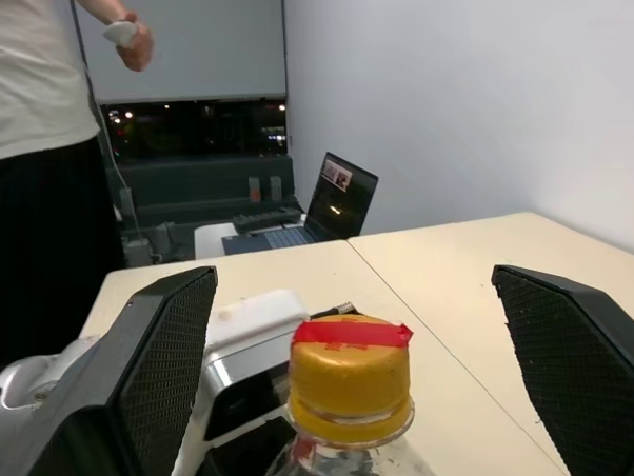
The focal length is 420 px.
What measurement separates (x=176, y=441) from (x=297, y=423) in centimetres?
3.2

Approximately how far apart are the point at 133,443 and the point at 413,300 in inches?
18.15

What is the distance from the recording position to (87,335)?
47.7cm

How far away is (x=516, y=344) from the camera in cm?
9.4

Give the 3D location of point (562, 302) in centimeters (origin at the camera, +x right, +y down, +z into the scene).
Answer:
(4.5, 1.2, 7.6)

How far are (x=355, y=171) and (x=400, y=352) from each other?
785mm

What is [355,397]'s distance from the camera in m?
0.090

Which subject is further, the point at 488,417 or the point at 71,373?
the point at 488,417

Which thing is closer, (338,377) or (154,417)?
(154,417)

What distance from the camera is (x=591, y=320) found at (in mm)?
70

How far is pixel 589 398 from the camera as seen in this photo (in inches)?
2.69

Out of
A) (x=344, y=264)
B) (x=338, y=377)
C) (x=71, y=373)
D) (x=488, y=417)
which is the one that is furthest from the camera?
(x=344, y=264)

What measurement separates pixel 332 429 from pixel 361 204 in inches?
29.65

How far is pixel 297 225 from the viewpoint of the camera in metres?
1.035

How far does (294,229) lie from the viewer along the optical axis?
101.5cm

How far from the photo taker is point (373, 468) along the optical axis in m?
0.096

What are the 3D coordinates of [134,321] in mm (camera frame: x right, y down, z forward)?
(-31, 14, 71)

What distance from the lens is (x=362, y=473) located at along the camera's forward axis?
9.5 cm

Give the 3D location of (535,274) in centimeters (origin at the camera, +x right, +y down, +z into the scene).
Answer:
(4.6, 0.8, 8.7)

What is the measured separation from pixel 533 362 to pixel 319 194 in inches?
35.00

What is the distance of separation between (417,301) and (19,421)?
39.4 centimetres

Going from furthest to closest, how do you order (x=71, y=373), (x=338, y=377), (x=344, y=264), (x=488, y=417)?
(x=344, y=264) → (x=488, y=417) → (x=338, y=377) → (x=71, y=373)

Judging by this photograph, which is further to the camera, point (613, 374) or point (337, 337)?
point (337, 337)
